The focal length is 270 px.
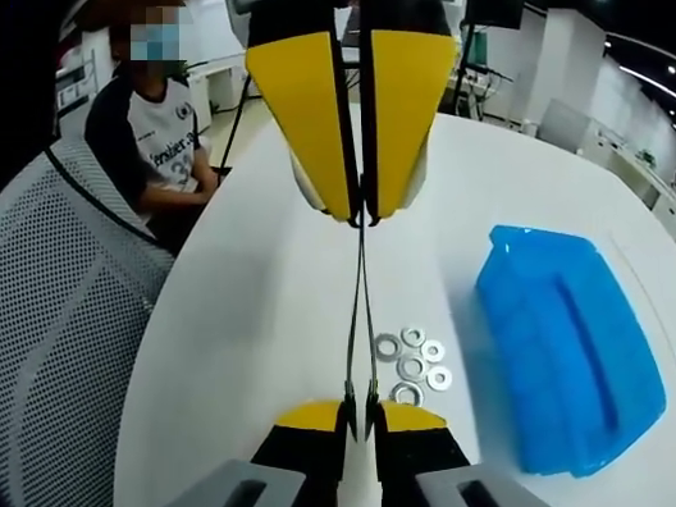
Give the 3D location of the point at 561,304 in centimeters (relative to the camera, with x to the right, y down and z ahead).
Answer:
(19.5, 4.0, 17.5)

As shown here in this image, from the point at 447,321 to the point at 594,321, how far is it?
142 mm

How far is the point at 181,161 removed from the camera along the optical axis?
24.78 inches

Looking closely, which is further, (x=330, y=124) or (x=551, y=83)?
(x=551, y=83)

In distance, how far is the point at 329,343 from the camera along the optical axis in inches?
6.27

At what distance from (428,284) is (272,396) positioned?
134 mm

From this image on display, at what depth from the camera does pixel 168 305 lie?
0.176m

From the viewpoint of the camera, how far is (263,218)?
250mm

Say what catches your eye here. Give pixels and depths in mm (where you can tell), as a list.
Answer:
- seated person [156,133]: 531 mm
- grey mesh chair [54,337]

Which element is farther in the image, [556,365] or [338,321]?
[338,321]

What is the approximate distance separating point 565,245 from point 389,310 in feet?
0.532

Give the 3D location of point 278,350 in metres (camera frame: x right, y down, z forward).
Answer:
(-0.037, 0.058, 0.155)

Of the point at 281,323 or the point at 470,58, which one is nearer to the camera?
the point at 281,323

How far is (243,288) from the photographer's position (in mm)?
189

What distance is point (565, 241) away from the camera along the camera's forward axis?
0.542 ft

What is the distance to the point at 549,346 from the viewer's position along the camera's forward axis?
3.93 inches

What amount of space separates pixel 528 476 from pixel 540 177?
472 millimetres

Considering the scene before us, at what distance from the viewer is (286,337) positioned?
162mm
